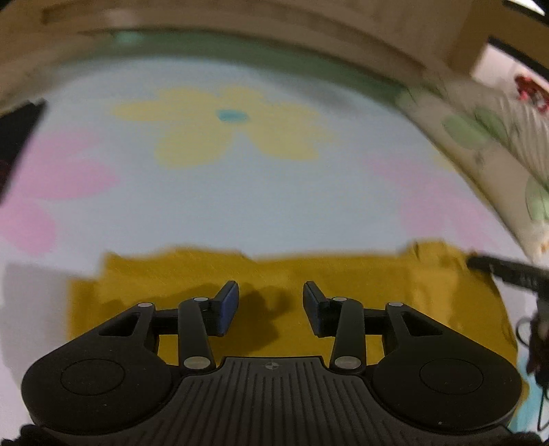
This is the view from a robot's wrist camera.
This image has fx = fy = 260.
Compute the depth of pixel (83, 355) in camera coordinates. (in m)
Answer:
0.053 m
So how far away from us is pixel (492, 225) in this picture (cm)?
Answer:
36.2 cm
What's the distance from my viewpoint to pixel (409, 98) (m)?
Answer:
0.580 m
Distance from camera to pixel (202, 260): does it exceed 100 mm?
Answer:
Yes
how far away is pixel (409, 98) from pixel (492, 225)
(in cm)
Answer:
42.8 cm
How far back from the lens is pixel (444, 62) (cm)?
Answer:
79.2 cm
